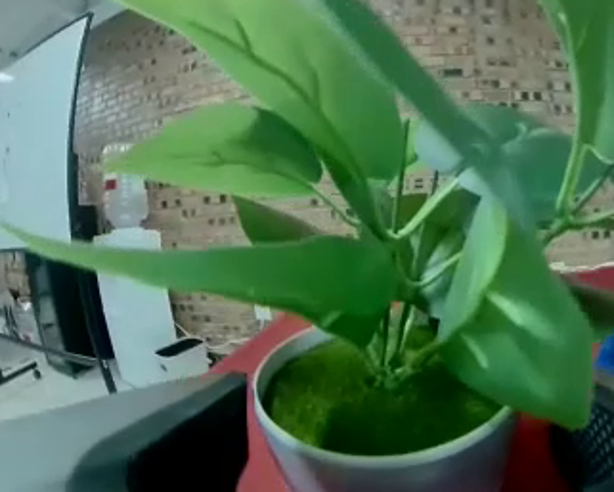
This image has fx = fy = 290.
Q1. Estimate how far from the lens the point at (165, 96) is.
A1. 2.02 m

Q2. Depth to the point at (207, 234), please.
A2. 1.99 m

Q3. What distance separates the point at (590, 263) from the camera?
A3. 1.17 m

Q4. How far would I have to move to get from the point at (435, 29) to the point at (192, 81) in a straight line?
A4. 1.64 m

